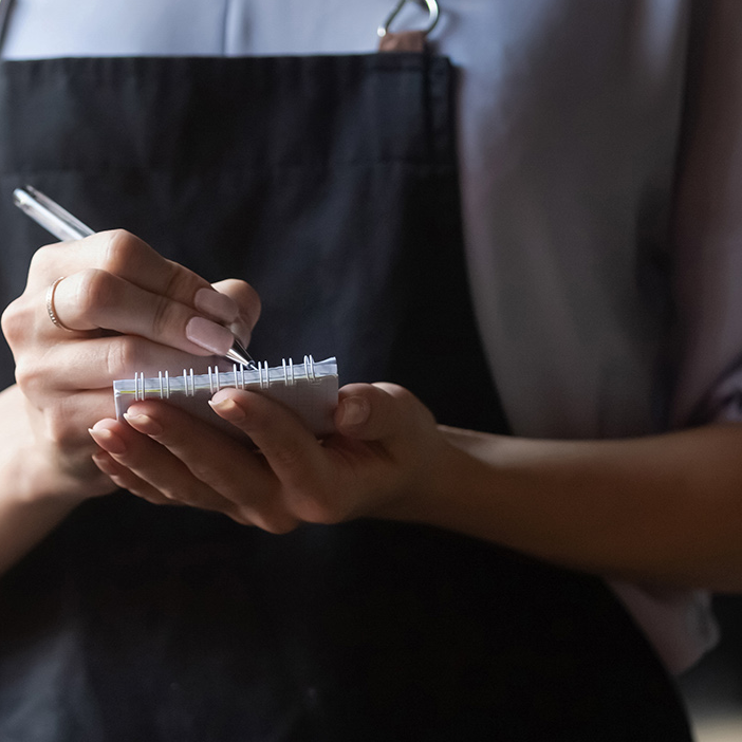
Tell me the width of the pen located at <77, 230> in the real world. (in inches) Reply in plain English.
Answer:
For the pen located at <77, 230>, the width is 0.4in.
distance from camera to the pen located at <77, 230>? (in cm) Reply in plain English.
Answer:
From the viewpoint of this photo, the pen located at <77, 230> is 98.8cm away.
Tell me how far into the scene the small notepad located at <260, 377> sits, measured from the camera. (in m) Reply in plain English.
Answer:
The distance from the camera to the small notepad located at <260, 377> is 0.891m.
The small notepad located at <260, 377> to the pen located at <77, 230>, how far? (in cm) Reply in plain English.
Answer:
Measured point to point, the small notepad located at <260, 377> and the pen located at <77, 230> are 13.4cm apart.
